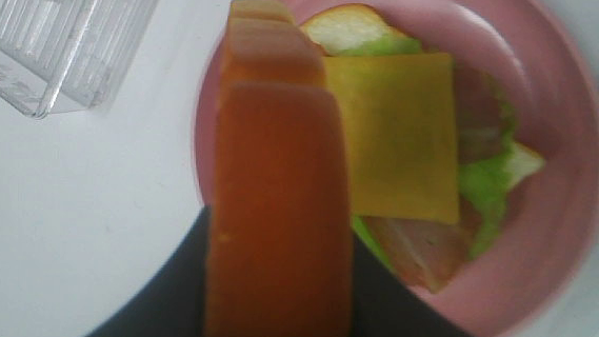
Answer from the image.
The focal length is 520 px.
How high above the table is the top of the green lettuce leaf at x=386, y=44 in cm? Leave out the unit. 2.5
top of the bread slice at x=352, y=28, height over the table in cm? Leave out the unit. 2.4
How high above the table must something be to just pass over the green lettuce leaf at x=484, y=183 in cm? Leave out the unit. 2.8
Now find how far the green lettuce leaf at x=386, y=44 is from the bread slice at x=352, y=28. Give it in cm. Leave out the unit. 2.1
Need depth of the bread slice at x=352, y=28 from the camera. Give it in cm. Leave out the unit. 27.7
